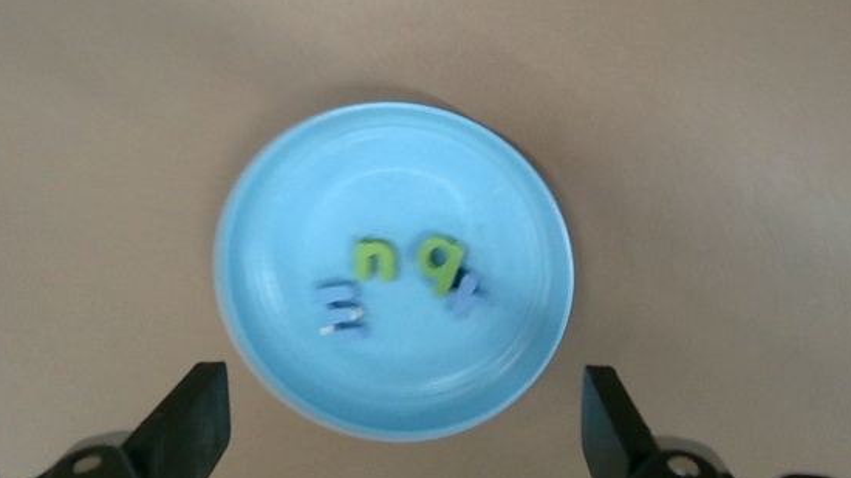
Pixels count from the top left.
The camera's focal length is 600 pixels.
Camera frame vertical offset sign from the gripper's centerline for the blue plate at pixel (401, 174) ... up
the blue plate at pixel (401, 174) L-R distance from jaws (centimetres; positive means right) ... -1.4
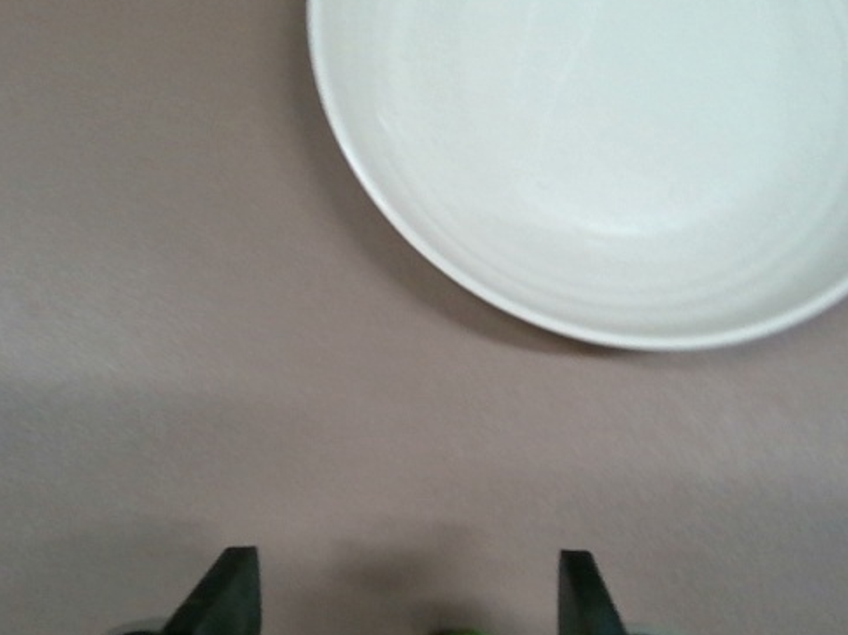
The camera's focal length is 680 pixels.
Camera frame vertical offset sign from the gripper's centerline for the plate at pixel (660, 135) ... up
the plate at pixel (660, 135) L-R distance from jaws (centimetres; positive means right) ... 7.9
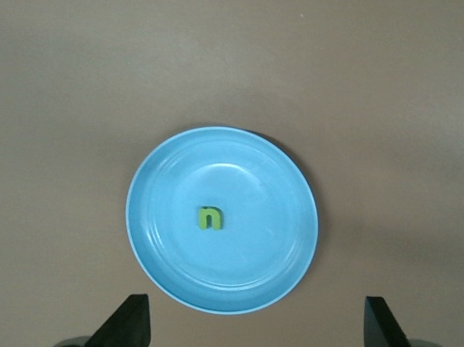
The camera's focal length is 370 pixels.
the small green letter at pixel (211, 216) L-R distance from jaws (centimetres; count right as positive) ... -6.3
